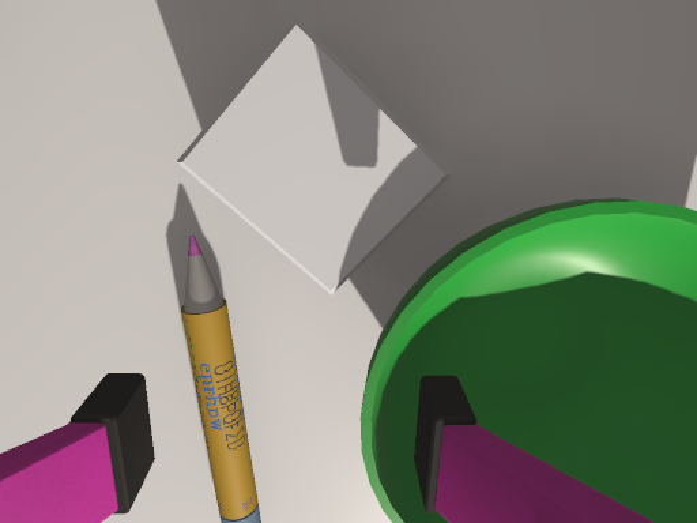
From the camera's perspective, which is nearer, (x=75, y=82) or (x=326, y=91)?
(x=326, y=91)

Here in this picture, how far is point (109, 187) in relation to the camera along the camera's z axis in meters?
0.162

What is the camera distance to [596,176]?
16.4 cm

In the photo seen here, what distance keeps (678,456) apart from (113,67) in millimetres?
224

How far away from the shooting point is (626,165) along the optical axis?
0.163m

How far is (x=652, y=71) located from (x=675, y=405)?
11.2 centimetres

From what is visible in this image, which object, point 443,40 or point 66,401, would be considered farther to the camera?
point 66,401

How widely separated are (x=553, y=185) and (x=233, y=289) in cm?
11.5

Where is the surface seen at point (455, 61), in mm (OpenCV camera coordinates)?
(33, -62, 152)

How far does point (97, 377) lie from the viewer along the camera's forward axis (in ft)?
0.604

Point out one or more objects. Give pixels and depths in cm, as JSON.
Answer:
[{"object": "marker", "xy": [218, 391], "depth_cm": 17.0}, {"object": "bowl", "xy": [554, 353], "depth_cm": 17.9}]

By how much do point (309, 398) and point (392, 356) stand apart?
0.159 feet

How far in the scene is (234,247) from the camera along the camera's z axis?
0.169 meters

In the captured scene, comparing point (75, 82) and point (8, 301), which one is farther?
point (8, 301)

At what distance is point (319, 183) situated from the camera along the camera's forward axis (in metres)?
0.129

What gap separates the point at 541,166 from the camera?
0.162 metres

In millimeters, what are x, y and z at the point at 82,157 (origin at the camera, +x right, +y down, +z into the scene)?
(-86, -34, 159)

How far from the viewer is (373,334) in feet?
0.592
